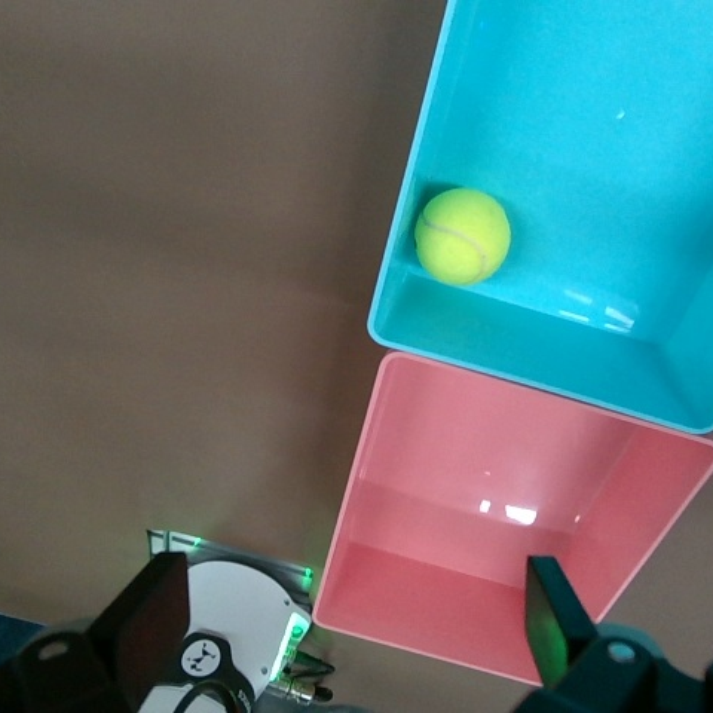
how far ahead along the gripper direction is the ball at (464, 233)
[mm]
About 222 millimetres.
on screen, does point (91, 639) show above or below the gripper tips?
Below.
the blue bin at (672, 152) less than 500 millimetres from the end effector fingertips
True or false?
True.
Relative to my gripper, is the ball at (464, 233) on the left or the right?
Right.
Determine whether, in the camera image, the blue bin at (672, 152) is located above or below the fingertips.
Above.
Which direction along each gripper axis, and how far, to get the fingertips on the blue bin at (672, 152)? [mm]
198 millimetres to the right / 173 millimetres up / 244 millimetres forward.
